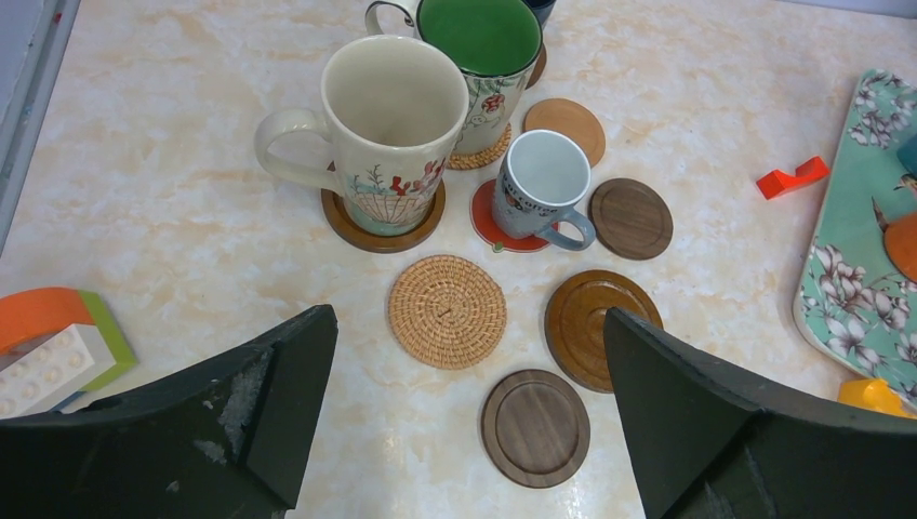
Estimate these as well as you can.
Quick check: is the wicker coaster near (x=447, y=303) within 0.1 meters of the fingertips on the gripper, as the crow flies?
no

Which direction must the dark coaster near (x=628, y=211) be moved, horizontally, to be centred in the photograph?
left

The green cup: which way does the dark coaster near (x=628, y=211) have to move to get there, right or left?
left

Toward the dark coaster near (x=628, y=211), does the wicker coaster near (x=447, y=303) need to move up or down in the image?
up

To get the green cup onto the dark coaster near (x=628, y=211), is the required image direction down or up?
down

